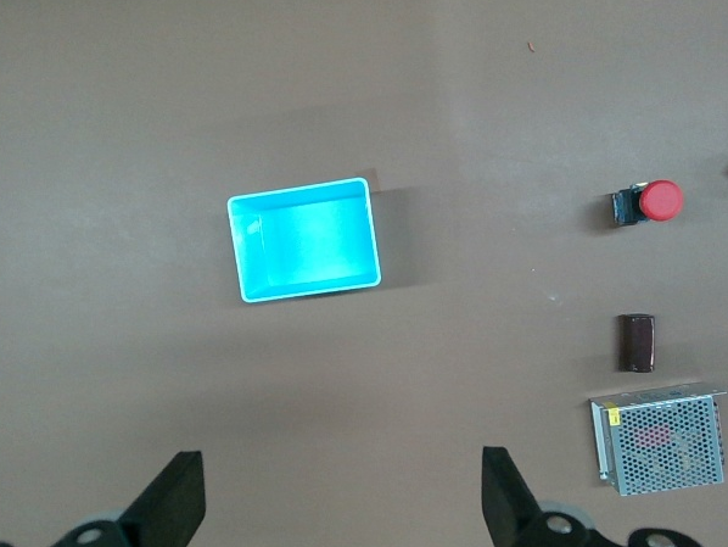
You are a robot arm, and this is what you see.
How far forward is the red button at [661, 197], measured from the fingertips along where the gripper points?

Looks like 29.3 centimeters.

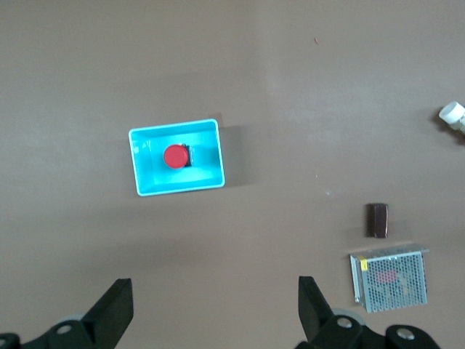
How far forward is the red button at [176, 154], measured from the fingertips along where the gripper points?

Looks like 28.6 centimeters.

